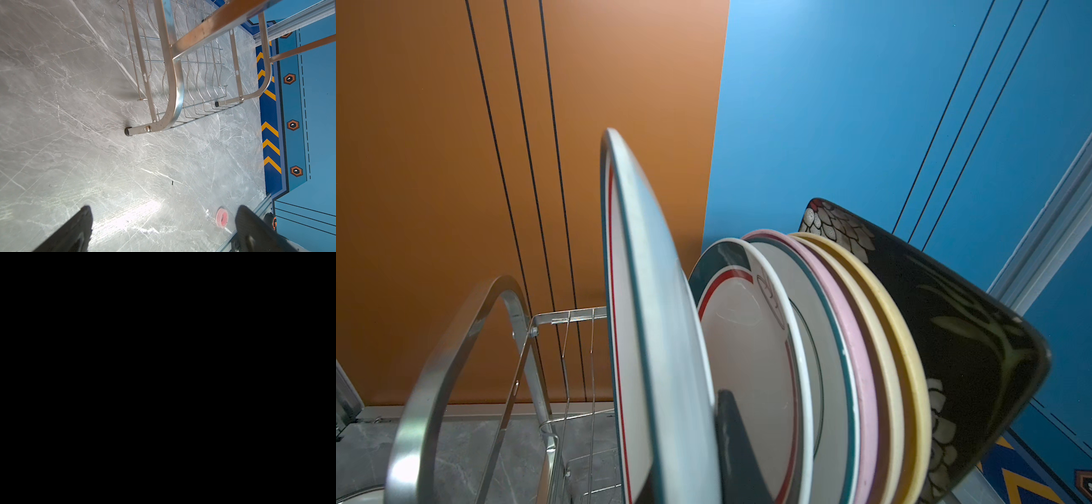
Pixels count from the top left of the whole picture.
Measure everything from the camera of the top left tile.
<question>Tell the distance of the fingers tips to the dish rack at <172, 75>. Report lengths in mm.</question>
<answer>116mm</answer>
